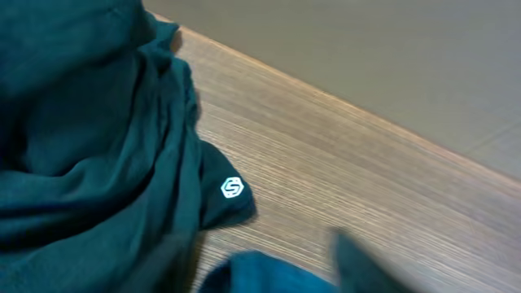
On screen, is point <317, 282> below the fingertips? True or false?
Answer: True.
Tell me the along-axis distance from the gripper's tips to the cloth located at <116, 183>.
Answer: Approx. 2.4 in.
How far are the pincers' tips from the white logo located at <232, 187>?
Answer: Roughly 5.1 in.
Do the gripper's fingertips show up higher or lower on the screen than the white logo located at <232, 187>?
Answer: Lower.
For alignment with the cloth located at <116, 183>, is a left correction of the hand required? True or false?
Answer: True.
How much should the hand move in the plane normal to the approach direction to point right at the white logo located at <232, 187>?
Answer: 0.9 in to the left, 2.2 in down.
